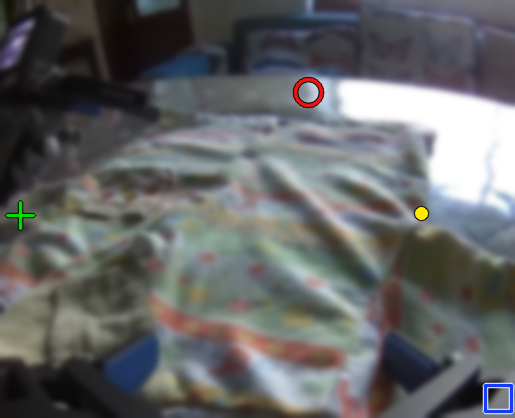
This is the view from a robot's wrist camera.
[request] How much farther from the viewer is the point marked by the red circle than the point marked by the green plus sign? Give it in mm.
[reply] ~204 millimeters
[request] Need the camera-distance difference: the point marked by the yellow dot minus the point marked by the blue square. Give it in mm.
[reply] ~165 millimeters
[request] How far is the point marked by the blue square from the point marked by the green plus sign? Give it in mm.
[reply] ~383 millimeters
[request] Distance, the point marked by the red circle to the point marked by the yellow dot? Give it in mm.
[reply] ~332 millimeters
